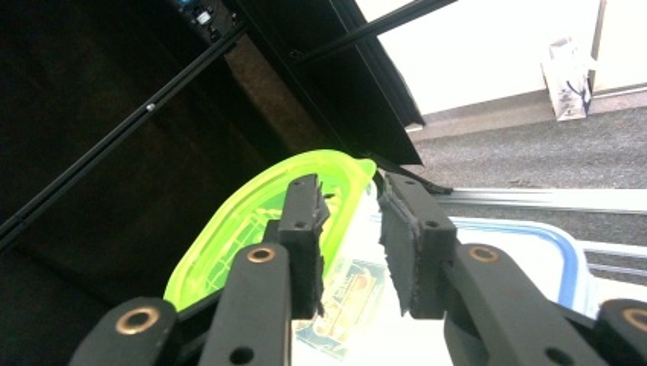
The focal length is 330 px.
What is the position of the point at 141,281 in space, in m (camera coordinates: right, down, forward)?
(-0.615, 0.335, 1.116)

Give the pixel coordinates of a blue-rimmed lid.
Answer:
[534, 252]

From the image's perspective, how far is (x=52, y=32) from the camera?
36.80 inches

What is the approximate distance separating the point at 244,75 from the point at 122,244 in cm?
73.4

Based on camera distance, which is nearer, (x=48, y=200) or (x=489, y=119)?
(x=48, y=200)

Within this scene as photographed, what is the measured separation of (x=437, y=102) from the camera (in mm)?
1809

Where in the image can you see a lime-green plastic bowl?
(252,221)

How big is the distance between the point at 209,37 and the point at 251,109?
0.946 feet

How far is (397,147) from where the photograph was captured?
59.03 inches

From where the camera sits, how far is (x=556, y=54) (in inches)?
49.55

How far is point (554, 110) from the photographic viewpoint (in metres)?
1.362

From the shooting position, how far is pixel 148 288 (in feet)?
3.712

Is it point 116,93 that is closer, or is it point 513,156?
point 116,93

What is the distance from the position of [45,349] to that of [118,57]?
0.896 m

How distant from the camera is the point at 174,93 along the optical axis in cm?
107.5

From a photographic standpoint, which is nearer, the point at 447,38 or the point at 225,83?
the point at 225,83

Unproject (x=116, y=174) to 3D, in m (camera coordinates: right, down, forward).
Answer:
(-0.660, -0.026, 1.056)

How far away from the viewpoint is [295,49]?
131.8cm

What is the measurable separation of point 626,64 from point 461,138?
2.184 ft
